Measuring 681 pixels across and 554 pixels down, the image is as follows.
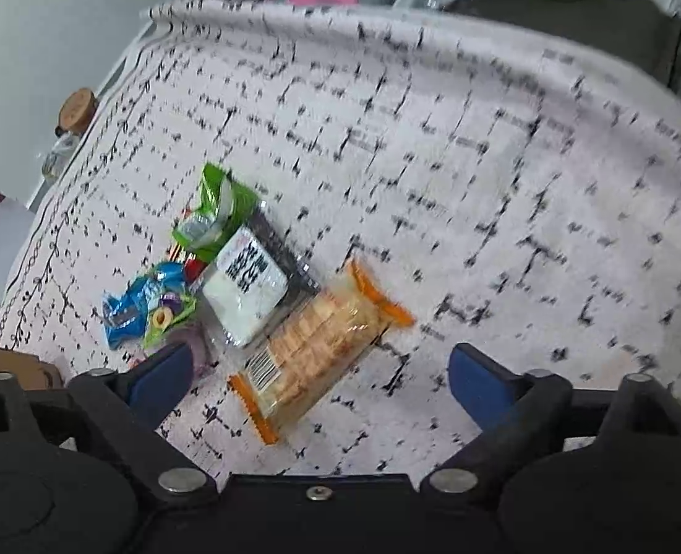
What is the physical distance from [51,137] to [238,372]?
127.2 centimetres

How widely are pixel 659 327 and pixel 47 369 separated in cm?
42.3

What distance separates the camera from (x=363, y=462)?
225 millimetres

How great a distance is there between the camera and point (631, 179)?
0.621 feet

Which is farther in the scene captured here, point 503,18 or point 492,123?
point 503,18

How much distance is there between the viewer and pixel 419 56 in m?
0.231

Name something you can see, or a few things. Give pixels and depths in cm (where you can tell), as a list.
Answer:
- white black-flecked cloth (523, 175): 22.0 cm
- clear orange-edged cracker packet (322, 351)

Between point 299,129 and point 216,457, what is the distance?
0.216 m

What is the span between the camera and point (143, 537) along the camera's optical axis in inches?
1.84

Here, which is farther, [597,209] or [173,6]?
[173,6]

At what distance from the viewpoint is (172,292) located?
0.263m

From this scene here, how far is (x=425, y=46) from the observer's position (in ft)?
0.713

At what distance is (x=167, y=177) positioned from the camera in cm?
33.5

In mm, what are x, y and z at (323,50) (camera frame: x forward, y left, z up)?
(290, 10, 155)

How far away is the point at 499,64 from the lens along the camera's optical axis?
0.648 ft

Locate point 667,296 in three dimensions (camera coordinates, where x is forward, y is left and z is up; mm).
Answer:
(169, -146, -12)

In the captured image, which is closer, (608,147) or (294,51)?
(608,147)

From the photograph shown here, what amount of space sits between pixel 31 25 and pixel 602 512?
1424 mm
